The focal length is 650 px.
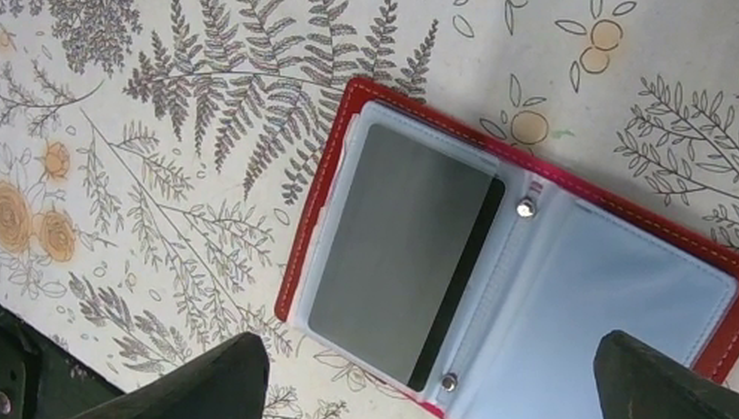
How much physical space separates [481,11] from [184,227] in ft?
0.541

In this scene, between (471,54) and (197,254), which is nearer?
(471,54)

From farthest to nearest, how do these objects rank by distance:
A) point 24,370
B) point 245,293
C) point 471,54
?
point 24,370, point 245,293, point 471,54

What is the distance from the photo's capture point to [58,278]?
355 millimetres

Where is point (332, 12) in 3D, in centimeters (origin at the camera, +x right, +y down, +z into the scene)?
(-1.3, -7.2, 24.7)

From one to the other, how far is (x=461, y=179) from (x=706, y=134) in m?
0.077

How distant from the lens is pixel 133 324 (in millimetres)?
329

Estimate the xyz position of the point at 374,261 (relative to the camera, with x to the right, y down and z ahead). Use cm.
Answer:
(0.2, 1.9, 23.6)

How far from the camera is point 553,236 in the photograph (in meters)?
0.203

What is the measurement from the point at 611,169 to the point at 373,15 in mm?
101

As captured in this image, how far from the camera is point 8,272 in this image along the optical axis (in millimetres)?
378

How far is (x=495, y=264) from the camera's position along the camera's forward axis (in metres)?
0.215

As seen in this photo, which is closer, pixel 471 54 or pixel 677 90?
pixel 677 90

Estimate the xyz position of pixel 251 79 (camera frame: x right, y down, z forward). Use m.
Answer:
(-0.047, -0.052, 0.271)

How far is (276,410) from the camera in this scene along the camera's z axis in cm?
28.6

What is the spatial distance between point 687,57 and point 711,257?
0.059 m

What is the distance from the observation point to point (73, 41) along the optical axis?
1.063 feet

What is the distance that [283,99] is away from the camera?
26.4 cm

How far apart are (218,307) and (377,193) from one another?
0.108 m

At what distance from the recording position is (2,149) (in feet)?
1.199

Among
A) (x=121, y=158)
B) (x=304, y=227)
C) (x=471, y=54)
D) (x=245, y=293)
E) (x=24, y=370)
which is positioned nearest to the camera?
(x=471, y=54)

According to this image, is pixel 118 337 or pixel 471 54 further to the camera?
pixel 118 337
